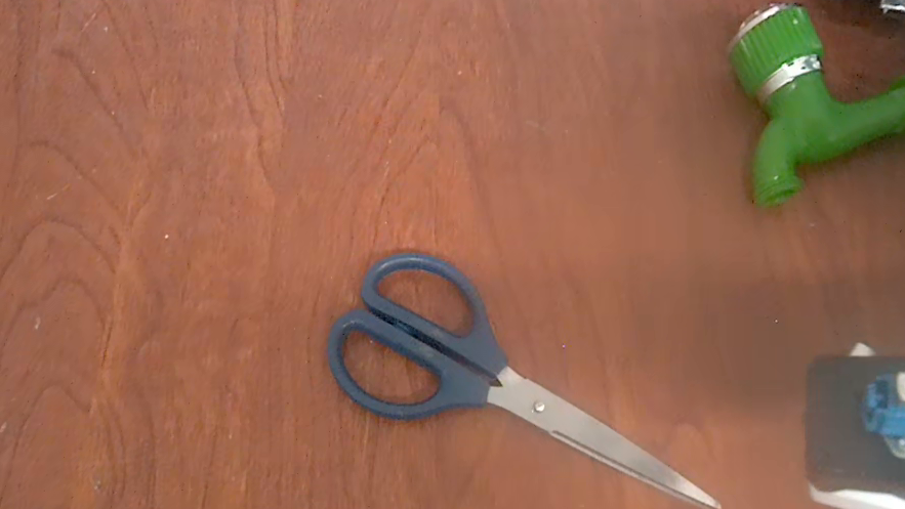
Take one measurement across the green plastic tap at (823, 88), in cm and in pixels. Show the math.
True size ≈ 7.0 cm
Edge pixels: (781, 4), (854, 149)
Size in the image = sqrt((854 - 781)^2 + (149 - 4)^2) = 162 px
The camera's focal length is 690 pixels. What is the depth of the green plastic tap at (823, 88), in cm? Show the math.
Depth = focal length * true size / size in the image = 690 * 7.0 / 162 = 29.8 cm
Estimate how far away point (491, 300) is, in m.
0.300
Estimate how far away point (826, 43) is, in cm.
35.6
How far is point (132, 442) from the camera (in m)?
0.273
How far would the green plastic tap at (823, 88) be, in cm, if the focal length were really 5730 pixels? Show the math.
Depth = focal length * true size / size in the image = 5730 * 7.0 / 162 = 247.6 cm
